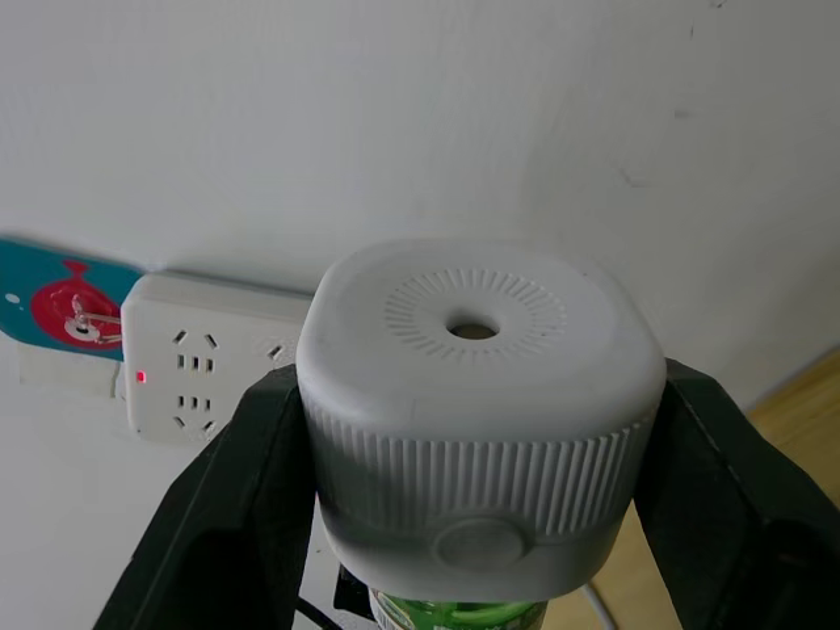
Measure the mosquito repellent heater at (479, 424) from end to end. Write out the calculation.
Real size ≈ 6.4 cm
Endpoints: (475, 600), (484, 243)
Size in pixels = √((484 - 475)² + (600 - 243)²) = 357 px
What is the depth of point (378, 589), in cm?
8.4
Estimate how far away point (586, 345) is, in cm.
7.6
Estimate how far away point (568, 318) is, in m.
0.08
